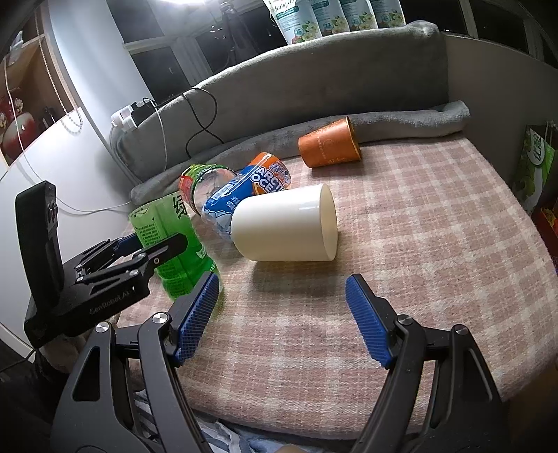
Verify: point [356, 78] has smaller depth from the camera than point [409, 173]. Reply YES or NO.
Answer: NO
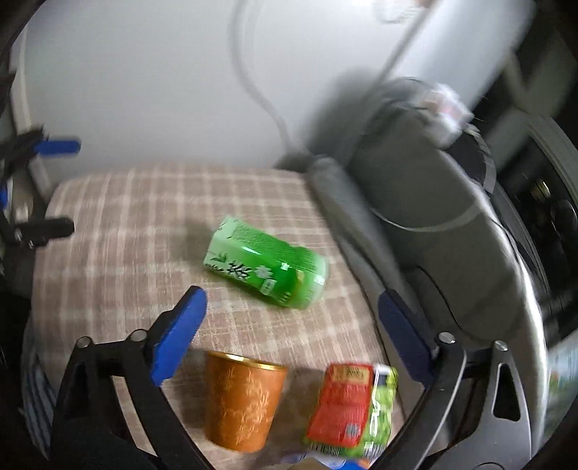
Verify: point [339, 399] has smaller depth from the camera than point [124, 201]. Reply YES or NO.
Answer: YES
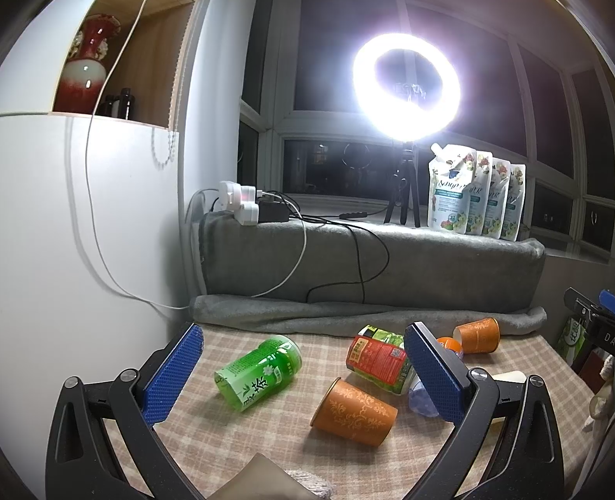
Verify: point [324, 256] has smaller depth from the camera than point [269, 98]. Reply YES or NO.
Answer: YES
